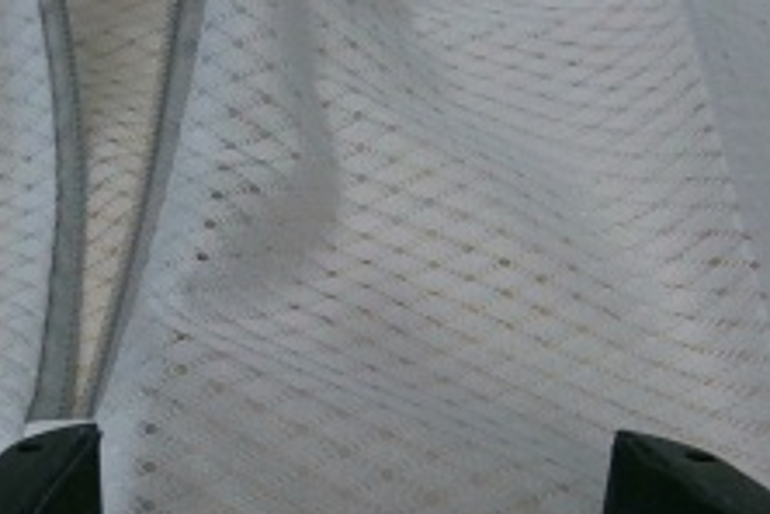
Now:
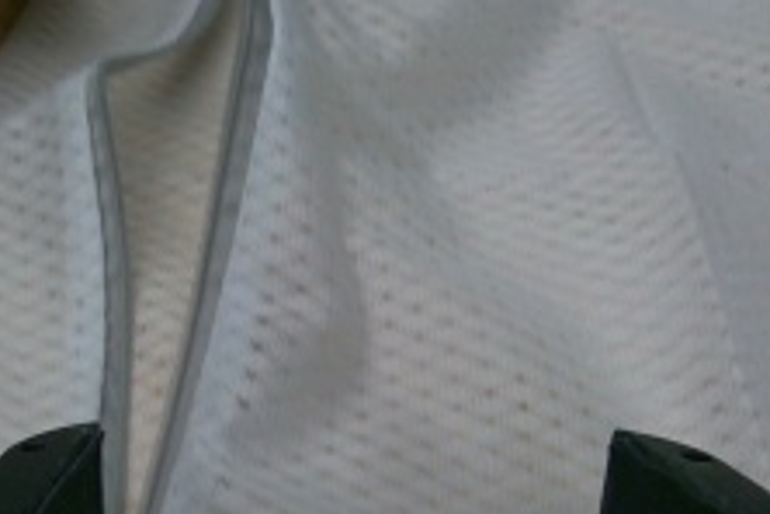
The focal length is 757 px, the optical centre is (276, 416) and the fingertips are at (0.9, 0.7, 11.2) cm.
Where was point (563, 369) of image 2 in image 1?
[549, 224]
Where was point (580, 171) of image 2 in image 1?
[575, 17]
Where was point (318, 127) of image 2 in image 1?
out of view
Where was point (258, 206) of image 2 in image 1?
[218, 42]
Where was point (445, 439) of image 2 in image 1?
[421, 295]
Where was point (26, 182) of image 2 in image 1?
out of view
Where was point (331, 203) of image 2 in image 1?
[300, 45]
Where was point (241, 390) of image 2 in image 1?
[199, 244]
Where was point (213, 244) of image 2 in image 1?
[169, 89]
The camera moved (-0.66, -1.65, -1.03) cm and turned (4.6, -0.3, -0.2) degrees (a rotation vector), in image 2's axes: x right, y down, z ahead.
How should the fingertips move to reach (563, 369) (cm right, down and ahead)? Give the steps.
Match in image 1: (549, 224)
Lens distortion: small
Corrected for the turn = (549, 224) rotated by (-4.6, 0.3, 0.2) degrees = (549, 288)
Parallax in y = 288 - 369 = -81 px
Pixels from centre = 288 - 416 = -128 px
Depth = (focal length * move down - pixels from centre * move ahead) / parallax = (757 * (-1.65) - (-128) * (-1.03)) / (-81) = (-1249.05 - 131.84) / (-81) = -1380.89 / (-81) = 17.0 cm
Right of the camera = (x - centre x) * depth / focal length = (563 - 276) * 17.0 / 757 = 6.4 cm
Down from the camera = (y - centre y) * depth / focal length = (369 - 416) * 17.0 / 757 = -1.1 cm
Offset = (right, down, depth) - fingertips = (6.4, -1.1, 17.0) - (0.9, 0.7, 11.2) = (5.5, -1.8, 5.8) cm
Between the fingers? no
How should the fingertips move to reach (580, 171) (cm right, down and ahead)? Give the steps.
Match in image 1: (575, 17)
Lens distortion: small
Corrected for the turn = (575, 17) rotated by (-4.6, 0.3, 0.2) degrees = (569, 92)
Parallax in y = 92 - 171 = -79 px
Pixels from centre = 92 - 416 = -324 px
Depth = (focal length * move down - pixels from centre * move ahead) / parallax = (757 * (-1.65) - (-324) * (-1.03)) / (-79) = (-1249.05 - 333.72) / (-79) = -1582.77 / (-79) = 20.0 cm
Right of the camera = (x - centre x) * depth / focal length = (580 - 276) * 20.0 / 757 = 8.0 cm
Down from the camera = (y - centre y) * depth / focal length = (171 - 416) * 20.0 / 757 = -6.5 cm
Offset = (right, down, depth) - fingertips = (8.0, -6.5, 20.0) - (0.9, 0.7, 11.2) = (7.1, -7.2, 8.8) cm
Between the fingers? no
